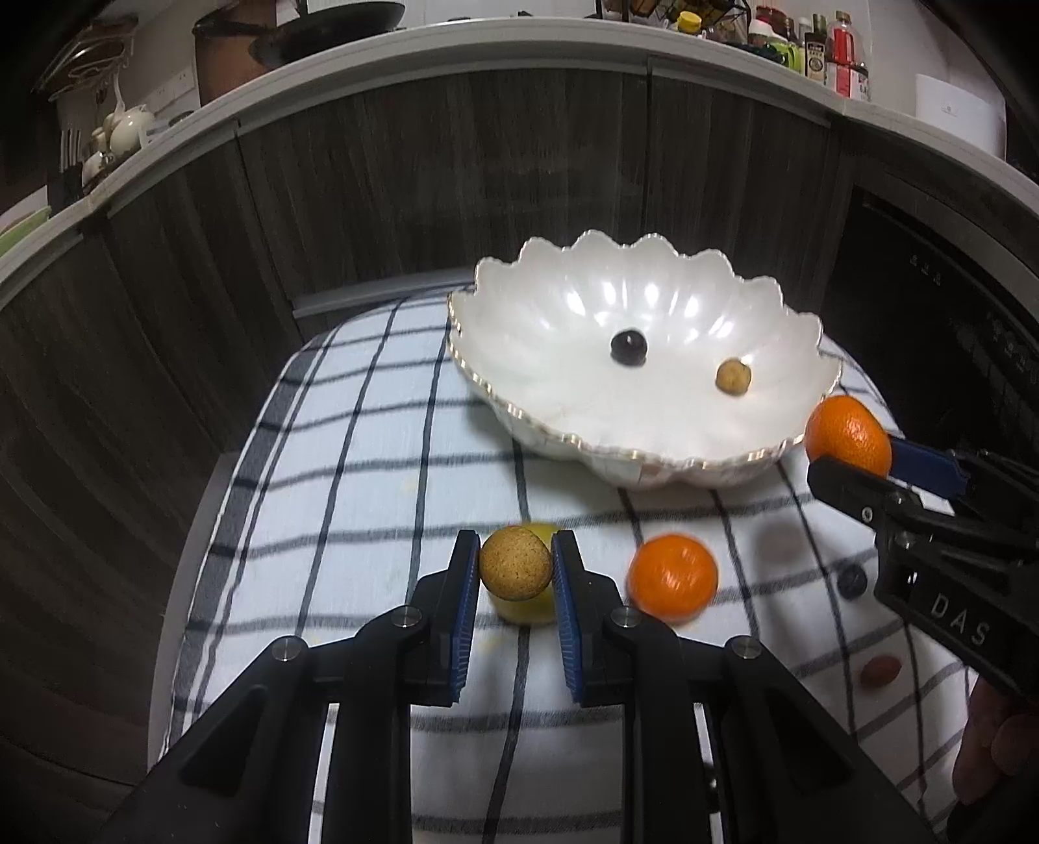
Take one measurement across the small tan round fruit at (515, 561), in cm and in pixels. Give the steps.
Physical span: about 2.1 cm
Endpoints: (515, 526), (515, 600)
Span in pixels = 600 - 526 = 74 px
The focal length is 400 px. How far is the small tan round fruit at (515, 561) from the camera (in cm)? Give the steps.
Distance from the camera = focal length * physical span / span in pixels = 400 * 2.1 / 74 = 11.4 cm
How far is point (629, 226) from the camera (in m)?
0.533
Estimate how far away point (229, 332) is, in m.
0.590
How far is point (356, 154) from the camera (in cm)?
41.4
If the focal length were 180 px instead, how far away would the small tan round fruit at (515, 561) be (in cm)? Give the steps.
Distance from the camera = focal length * physical span / span in pixels = 180 * 2.1 / 74 = 5.1 cm
